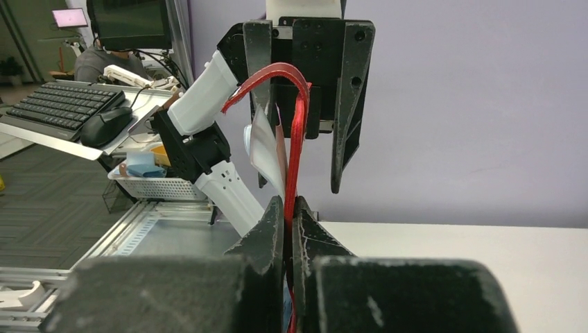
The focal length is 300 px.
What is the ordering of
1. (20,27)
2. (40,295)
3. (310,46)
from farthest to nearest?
1. (20,27)
2. (40,295)
3. (310,46)

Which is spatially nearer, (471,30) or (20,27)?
(471,30)

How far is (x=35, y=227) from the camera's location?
7.173 feet

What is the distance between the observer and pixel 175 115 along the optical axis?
1.553 ft

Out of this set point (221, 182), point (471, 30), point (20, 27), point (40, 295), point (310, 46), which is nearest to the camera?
point (310, 46)

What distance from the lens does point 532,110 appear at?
0.654 m

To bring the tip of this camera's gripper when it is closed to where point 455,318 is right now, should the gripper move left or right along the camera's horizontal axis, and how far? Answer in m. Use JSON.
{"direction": "right", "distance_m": 0.018}

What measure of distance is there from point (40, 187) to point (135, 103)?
2940 mm

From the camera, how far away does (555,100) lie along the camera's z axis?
2.092ft

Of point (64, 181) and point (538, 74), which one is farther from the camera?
point (64, 181)

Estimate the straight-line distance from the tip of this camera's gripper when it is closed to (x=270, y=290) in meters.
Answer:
0.101

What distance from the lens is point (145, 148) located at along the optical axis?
1.075m

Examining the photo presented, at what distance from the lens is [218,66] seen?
37.8cm

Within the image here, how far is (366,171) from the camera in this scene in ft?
2.576

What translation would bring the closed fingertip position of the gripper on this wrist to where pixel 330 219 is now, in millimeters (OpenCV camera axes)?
(112, 135, 727)

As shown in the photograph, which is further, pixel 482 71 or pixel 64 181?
pixel 64 181

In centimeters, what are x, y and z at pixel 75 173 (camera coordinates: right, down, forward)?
(-215.6, 6.2, 294.8)

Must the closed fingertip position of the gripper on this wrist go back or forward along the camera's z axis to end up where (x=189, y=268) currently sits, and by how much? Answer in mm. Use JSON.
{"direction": "back", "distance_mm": 116}

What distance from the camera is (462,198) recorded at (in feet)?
2.560

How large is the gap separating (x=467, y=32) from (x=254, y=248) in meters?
0.700

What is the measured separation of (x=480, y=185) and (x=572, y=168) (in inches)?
7.74

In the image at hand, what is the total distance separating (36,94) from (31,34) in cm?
439.0

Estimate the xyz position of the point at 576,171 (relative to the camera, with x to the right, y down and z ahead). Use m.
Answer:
(0.672, 0.010, 0.704)

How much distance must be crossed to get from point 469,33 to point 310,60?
0.543 m

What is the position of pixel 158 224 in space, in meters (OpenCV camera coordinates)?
(-0.388, 0.165, 0.864)

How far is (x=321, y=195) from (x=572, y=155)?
0.597m

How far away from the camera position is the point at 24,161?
10.763ft
